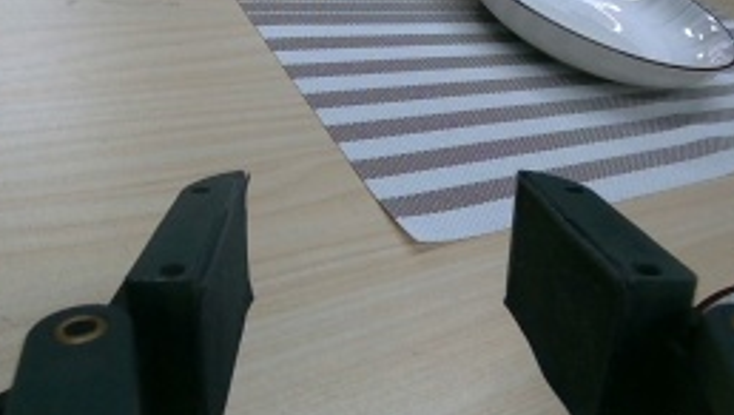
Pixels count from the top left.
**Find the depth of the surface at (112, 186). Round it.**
The surface at (112, 186) sits about 8 inches away.

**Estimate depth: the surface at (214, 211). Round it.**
I'd say 3 inches.

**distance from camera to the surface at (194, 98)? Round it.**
10 inches or so.

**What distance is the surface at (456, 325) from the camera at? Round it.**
8 inches or so.

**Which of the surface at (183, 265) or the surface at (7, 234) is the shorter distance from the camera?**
The surface at (183, 265) is closer.

